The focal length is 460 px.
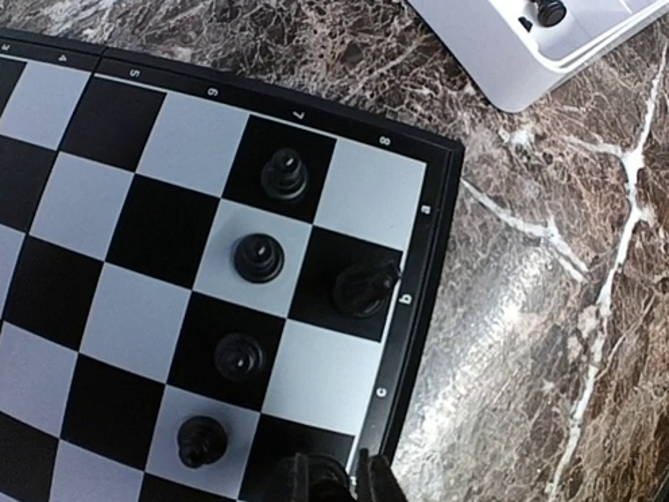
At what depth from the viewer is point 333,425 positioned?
14.2 centimetres

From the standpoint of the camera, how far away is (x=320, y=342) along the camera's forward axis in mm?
146

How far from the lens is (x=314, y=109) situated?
157 mm

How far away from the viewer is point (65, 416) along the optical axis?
130mm

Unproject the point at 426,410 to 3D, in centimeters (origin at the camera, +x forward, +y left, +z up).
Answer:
(16.4, -3.4, -6.0)

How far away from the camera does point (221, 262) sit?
14.5 cm

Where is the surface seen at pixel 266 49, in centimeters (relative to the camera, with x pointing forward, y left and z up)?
(17.6, 2.8, 8.2)

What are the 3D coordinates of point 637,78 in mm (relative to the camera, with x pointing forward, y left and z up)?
(204, -167, 92)

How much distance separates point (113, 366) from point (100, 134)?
0.262 feet

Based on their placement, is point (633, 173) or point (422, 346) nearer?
point (422, 346)

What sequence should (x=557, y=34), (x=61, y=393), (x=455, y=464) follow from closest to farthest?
(x=61, y=393)
(x=455, y=464)
(x=557, y=34)

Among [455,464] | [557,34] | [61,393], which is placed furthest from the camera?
[557,34]

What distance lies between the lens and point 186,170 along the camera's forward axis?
5.81 inches

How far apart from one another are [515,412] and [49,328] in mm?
175

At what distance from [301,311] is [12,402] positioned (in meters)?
0.11

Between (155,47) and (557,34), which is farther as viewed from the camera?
(557,34)

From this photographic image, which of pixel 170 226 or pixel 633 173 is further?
pixel 633 173

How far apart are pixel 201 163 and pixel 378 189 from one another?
6.0cm

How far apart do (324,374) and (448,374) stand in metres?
0.05

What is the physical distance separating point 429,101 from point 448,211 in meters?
0.05

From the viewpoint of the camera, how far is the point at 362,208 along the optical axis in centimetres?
15.4

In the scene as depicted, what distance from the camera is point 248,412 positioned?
0.14 meters

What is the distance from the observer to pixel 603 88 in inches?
7.82
